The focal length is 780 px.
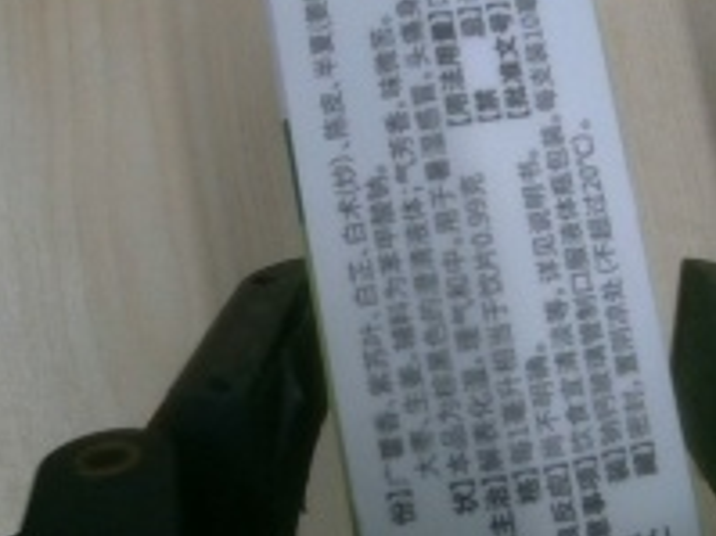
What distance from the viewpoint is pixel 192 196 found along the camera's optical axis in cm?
16.3

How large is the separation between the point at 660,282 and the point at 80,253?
0.118m

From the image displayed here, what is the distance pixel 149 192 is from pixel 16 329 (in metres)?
0.038

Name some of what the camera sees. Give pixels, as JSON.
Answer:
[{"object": "box", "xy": [476, 278]}]

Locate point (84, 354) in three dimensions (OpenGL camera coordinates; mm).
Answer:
(-55, -17, -163)

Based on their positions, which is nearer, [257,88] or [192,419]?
[192,419]

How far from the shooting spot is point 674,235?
0.514 feet

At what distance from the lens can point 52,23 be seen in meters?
0.167

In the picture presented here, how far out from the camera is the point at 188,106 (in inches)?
6.46

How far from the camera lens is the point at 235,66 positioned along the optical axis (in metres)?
0.164

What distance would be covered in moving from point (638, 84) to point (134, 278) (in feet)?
0.365

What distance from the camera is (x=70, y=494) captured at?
0.066m

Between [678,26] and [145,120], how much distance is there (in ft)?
0.369

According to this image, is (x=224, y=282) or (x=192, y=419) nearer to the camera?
(x=192, y=419)

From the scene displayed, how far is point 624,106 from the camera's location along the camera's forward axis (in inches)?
6.24

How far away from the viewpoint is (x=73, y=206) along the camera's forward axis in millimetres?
165

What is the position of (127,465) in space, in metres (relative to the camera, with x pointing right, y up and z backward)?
(-0.020, -0.017, -0.069)
